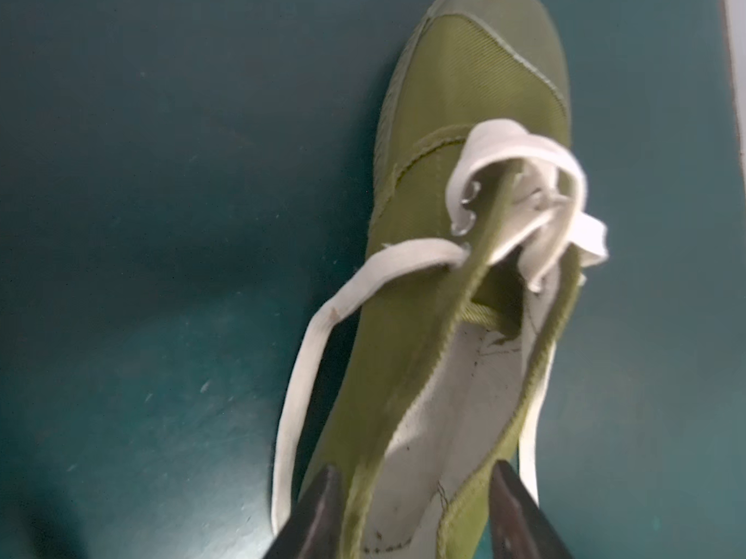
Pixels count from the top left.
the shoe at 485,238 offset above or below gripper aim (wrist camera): up by 6cm
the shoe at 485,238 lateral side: right
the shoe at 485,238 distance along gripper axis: 3cm
